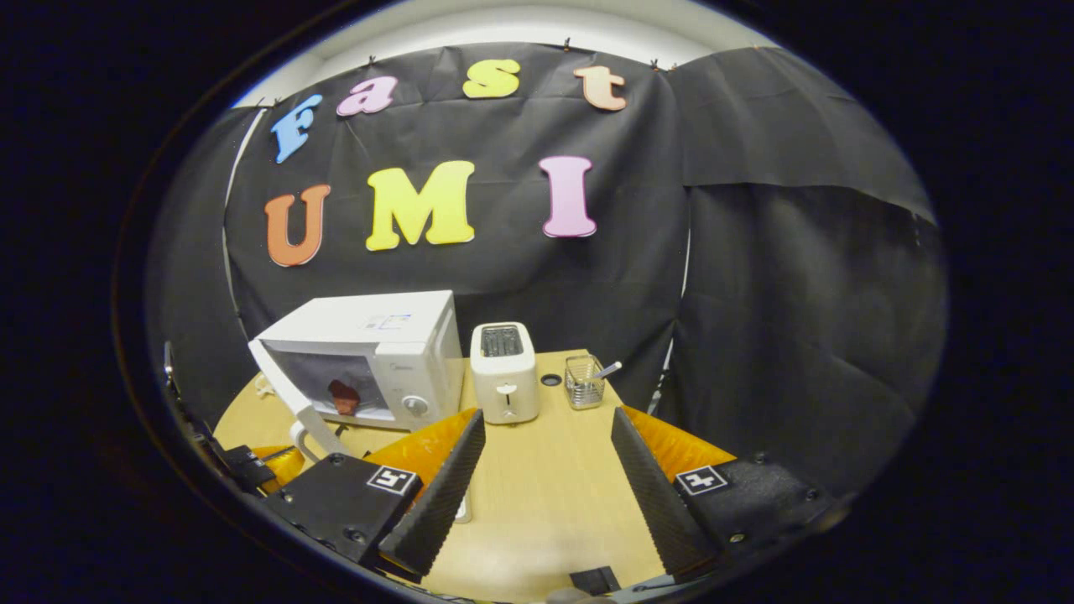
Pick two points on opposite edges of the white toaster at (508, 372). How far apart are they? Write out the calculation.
Physical size ≈ 11.5 cm
Endpoints: (472, 376), (536, 370)
Apparent size = sqrt((536 - 472)^2 + (376 - 370)^2) = 64 px
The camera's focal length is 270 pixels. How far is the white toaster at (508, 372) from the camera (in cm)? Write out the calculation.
Distance from the camera = focal length * physical size / apparent size = 270 * 11.5 / 64 = 48.5 cm
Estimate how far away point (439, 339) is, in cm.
44.5
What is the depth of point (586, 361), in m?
0.605
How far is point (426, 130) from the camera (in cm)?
64.6
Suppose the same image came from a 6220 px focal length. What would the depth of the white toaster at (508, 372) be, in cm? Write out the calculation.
Distance from the camera = focal length * physical size / apparent size = 6220 * 11.5 / 64 = 1117.7 cm
